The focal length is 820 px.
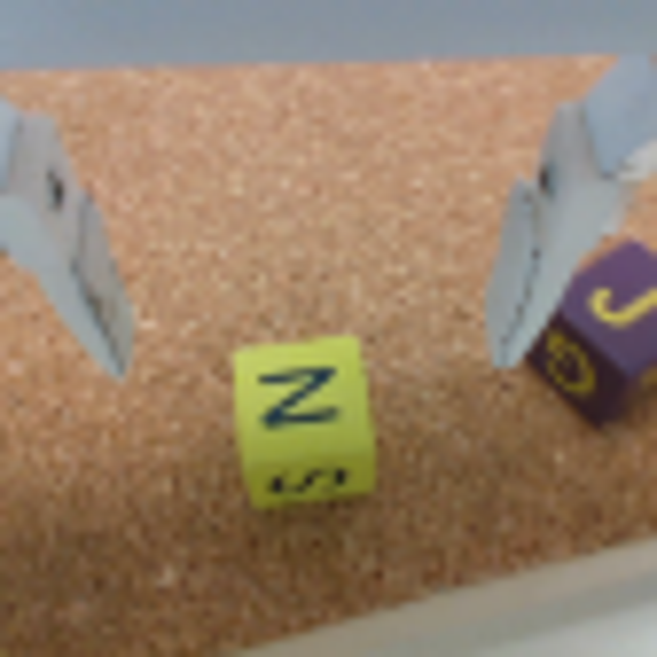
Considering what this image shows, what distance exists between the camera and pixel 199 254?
286 mm

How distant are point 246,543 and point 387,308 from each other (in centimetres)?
8.9

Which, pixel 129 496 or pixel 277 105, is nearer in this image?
pixel 129 496

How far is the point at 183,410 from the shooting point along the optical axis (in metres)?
0.253

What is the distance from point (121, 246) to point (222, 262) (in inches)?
1.44

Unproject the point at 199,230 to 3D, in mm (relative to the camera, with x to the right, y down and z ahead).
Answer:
(-48, -35, 291)

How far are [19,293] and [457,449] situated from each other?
0.154 metres

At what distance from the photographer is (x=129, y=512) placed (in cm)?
23.7

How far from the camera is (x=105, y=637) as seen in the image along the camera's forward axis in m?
0.219

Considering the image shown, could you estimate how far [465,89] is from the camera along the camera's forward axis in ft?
1.070

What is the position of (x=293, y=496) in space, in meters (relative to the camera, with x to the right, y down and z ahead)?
(-0.012, 0.047, 0.230)

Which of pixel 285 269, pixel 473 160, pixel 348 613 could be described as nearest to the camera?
pixel 348 613

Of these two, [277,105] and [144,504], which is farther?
[277,105]

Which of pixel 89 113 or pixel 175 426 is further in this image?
pixel 89 113

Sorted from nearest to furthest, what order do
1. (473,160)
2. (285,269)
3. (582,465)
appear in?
(582,465), (285,269), (473,160)

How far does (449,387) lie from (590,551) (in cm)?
6.2

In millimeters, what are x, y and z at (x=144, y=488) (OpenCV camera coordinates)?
(-56, 47, 240)

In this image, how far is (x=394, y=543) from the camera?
0.230m

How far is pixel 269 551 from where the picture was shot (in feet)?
0.754

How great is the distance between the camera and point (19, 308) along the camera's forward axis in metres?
0.274

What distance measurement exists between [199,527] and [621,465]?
0.404 feet

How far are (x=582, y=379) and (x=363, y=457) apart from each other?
7.0cm

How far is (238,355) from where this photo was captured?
224 millimetres
